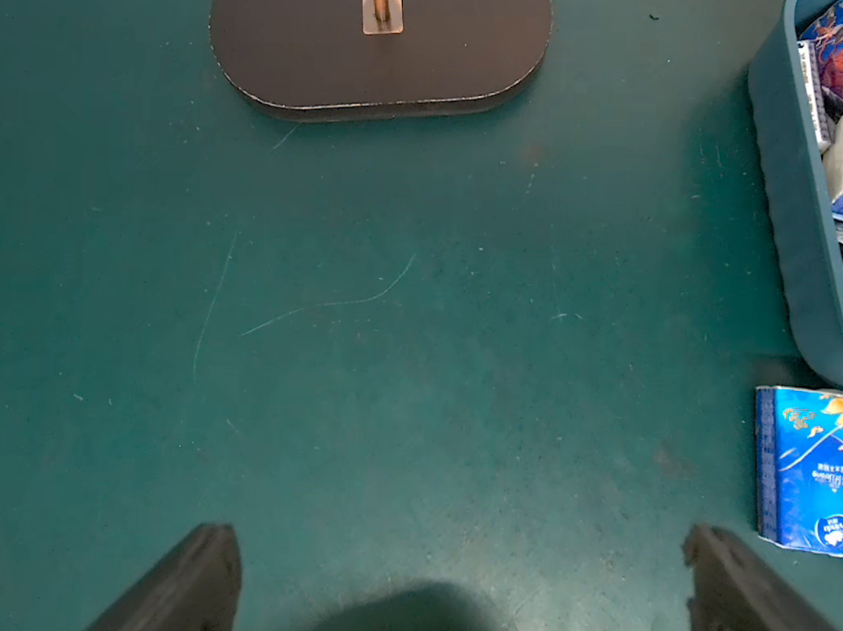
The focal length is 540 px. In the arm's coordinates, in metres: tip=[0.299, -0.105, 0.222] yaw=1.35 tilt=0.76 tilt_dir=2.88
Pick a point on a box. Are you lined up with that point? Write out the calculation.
Box: pixel (819, 502)
Where the gripper would land if it went straight down: (449, 469)
Offset right in the picture ≈ 0.183 m
Offset up in the picture ≈ -0.013 m
Picture right, in the arm's axes = (cos(yaw), sin(yaw)) = (cos(1.35), sin(1.35)) = (0.219, 0.976)
Picture up, in the arm's axes = (-sin(yaw), cos(yaw)) = (-0.976, 0.219)
Move = offset right · picture right + offset up · picture up = 0.183 · (0.219, 0.976) + (-0.013) · (-0.976, 0.219) = (0.053, 0.176) m
Goal = tip + move = (0.299, -0.105) + (0.053, 0.176) = (0.352, 0.071) m
Distance to move = √(0.053² + 0.176²) = 0.184 m
Lined up (within 0.02 m)? 0.184 ≥ 0.02, so no
